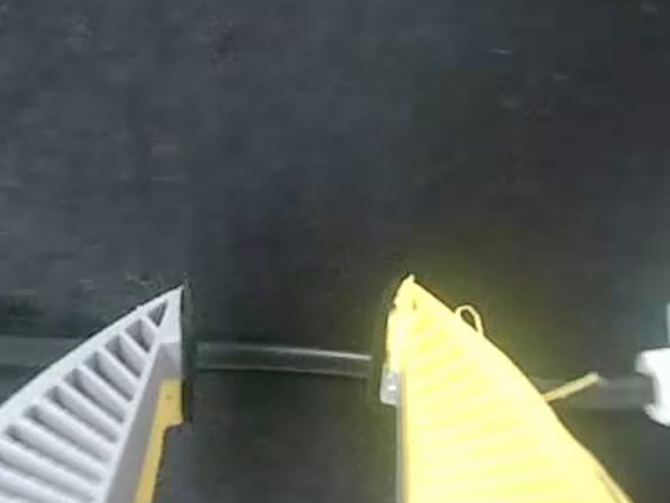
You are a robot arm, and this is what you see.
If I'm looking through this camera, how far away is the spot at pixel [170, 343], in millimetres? 110 mm
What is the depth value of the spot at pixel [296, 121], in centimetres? 13.7 cm
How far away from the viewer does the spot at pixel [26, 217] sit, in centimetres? 13.2 cm
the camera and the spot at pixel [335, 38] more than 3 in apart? yep
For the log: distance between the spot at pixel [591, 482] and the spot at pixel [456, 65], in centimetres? 7.8 cm
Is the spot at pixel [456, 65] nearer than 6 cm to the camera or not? nope
